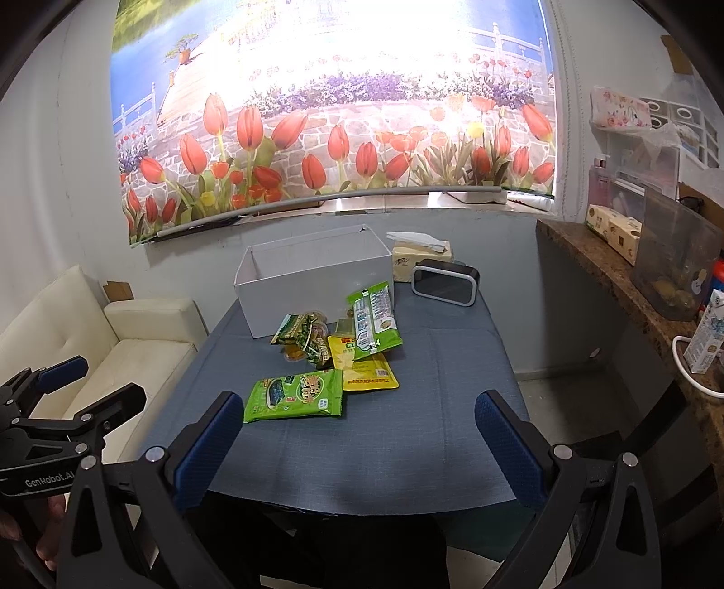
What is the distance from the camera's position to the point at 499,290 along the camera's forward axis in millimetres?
826

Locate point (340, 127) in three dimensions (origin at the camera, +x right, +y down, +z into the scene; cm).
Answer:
(-4.2, -47.3, 59.9)

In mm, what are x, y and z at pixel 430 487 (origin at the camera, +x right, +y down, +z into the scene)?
(82, 196, 261)

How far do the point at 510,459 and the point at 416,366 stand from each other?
0.351 meters

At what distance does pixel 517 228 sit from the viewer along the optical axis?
703mm

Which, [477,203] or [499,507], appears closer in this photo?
[499,507]

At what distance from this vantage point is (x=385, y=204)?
2.517ft

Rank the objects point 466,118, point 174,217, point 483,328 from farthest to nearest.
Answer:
point 174,217, point 466,118, point 483,328

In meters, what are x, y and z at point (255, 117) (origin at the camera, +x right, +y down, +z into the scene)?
(-0.271, -0.519, 0.570)

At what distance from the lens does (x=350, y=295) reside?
50.8 cm

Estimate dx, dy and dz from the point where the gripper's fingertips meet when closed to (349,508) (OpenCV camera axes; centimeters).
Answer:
(-1.0, 17.8, 12.3)

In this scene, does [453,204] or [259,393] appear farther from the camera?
[453,204]

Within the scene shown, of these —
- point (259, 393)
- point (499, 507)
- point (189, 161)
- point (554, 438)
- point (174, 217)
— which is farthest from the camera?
point (554, 438)

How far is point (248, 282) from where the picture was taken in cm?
45.2

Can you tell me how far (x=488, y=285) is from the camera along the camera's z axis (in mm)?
819

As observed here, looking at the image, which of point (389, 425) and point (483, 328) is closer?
point (389, 425)

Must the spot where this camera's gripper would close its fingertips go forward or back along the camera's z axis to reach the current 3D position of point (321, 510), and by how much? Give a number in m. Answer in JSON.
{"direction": "forward", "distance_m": 0.123}

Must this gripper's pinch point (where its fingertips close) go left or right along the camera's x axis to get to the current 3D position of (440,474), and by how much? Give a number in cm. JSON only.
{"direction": "right", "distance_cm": 9.5}

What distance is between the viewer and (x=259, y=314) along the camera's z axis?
0.489 m

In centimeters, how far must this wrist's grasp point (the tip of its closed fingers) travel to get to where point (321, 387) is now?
25.0

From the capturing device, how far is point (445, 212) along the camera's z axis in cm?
71.4

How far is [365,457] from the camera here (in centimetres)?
30.6

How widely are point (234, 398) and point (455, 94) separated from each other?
0.795 meters

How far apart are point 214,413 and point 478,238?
0.809 metres

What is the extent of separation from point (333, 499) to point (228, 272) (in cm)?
83.1

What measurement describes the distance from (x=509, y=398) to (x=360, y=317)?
0.880 ft

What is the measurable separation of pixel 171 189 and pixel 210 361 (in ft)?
1.990
